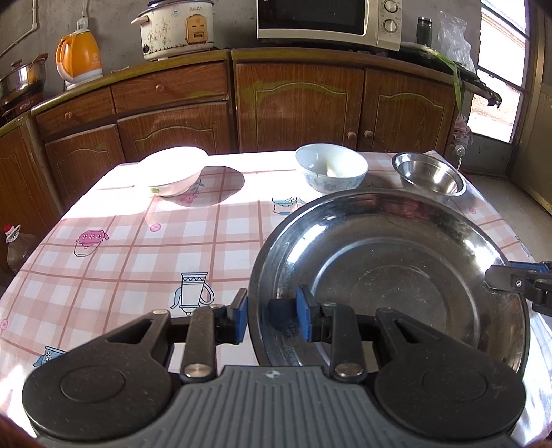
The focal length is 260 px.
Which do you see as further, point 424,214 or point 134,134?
point 134,134

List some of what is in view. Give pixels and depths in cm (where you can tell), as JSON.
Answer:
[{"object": "checked table", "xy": [120, 258], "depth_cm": 33.0}, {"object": "microwave", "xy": [328, 19], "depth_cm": 54.8}, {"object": "small steel bowl", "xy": [428, 174], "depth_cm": 48.2}, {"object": "white bowl", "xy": [172, 172], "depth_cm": 48.1}, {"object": "bottle", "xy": [15, 241]}, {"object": "kettle", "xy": [79, 57]}]

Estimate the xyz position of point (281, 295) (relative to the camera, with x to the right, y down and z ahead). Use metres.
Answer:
(0.004, 0.039, 0.162)

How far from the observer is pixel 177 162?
1.569 ft

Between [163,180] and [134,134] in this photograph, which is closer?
[163,180]

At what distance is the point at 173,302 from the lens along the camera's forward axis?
28.4 cm

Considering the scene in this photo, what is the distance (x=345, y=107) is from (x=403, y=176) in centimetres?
37.2

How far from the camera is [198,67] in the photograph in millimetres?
577

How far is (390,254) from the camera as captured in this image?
0.635 feet

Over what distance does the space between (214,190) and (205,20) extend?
2.199 feet

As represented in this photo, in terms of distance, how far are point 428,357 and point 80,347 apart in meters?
0.105

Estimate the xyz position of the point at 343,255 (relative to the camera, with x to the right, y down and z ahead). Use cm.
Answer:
(5.2, 1.5, 19.2)

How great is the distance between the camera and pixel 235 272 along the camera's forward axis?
0.321m

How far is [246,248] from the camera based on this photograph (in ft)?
1.148

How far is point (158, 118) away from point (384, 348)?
0.804 metres

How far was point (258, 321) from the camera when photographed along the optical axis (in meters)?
0.129

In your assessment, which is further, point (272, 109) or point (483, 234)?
point (272, 109)

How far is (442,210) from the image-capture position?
0.187m
